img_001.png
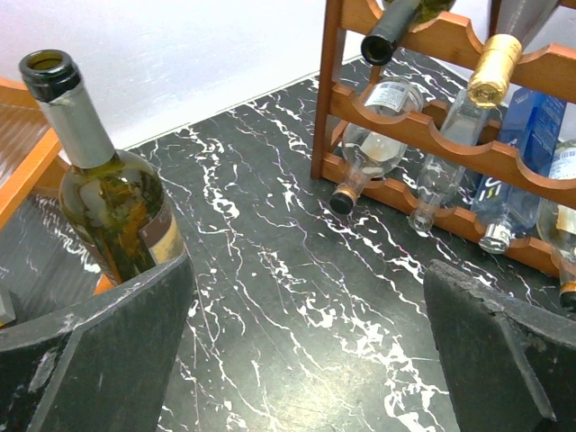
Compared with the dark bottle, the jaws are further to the left in the image.
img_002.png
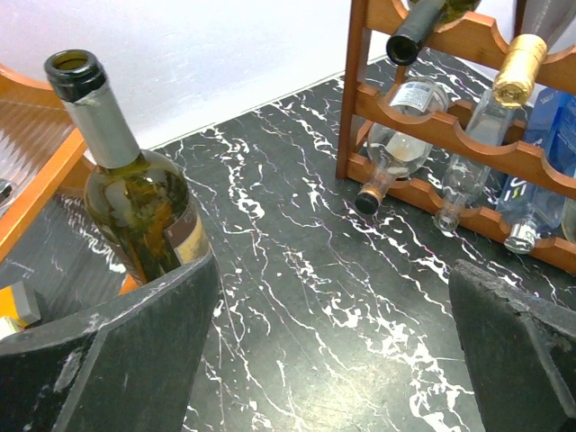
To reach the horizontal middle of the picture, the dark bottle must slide left.
